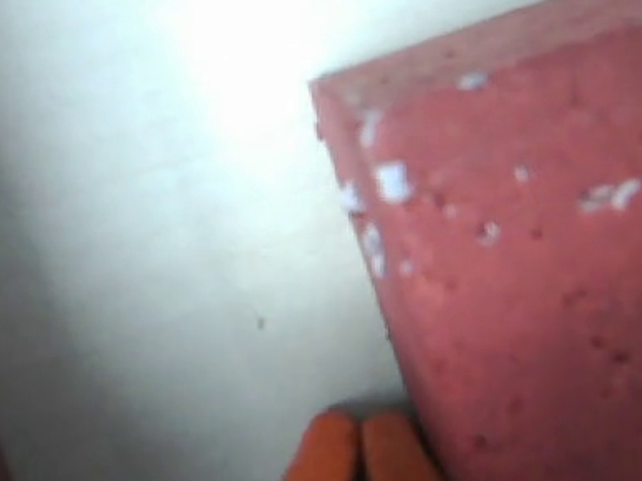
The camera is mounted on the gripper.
**Please tell me the depth of the spot at pixel (63, 181) as seen from the camera. Roughly is fine. Write numbers in words.**
four inches

**How far is the spot at pixel (171, 385) from where the picture was taken? Roughly is fine. Write numbers in words.**
five inches

**At what distance from the camera does the spot at pixel (83, 440) appear? Roughly is fine. Write numbers in words.**
five inches

